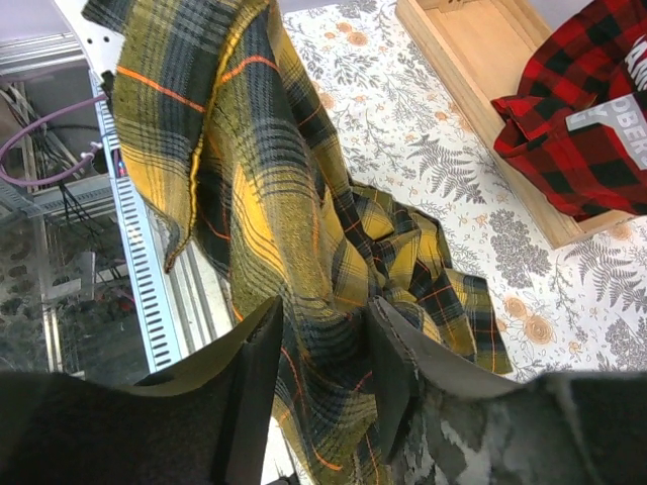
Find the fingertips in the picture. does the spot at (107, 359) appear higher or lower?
In the picture, the spot at (107, 359) appears lower than the fingertips.
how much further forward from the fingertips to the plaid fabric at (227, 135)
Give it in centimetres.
5.1 cm or so.
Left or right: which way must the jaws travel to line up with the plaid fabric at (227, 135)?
I'm going with left.
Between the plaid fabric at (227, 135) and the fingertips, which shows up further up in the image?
In the image, the plaid fabric at (227, 135) appears further up.
